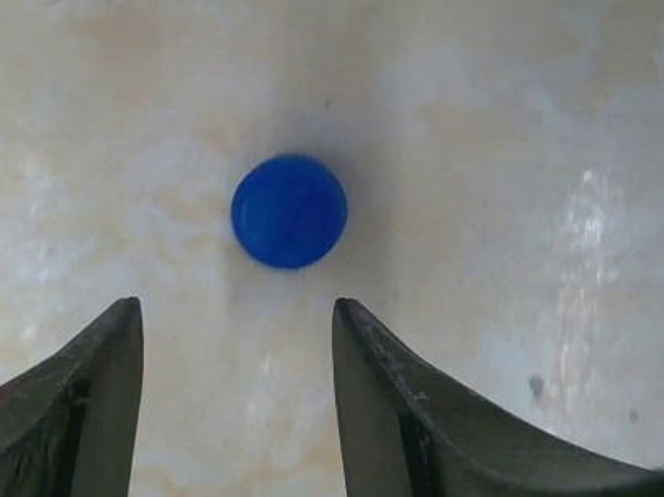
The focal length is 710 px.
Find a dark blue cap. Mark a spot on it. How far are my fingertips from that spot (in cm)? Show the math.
Where the fingertips would meet: pixel (238, 313), depth ~ 14.9 cm
Dark blue cap: pixel (288, 198), depth ~ 18.2 cm
Ahead = object depth - fingertip depth = 18.2 - 14.9 = 3.3 cm
Right of the fingertips ~ 1.2 cm
Down from the fingertips ~ -2.5 cm
Straight-line distance = sqrt(ahead**2 + right**2 + down**2) = sqrt(3.3**2 + 1.2**2 + (-2.5)**2) = 4.3 cm
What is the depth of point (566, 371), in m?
0.186
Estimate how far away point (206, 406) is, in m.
0.209
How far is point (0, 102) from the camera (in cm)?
20.6
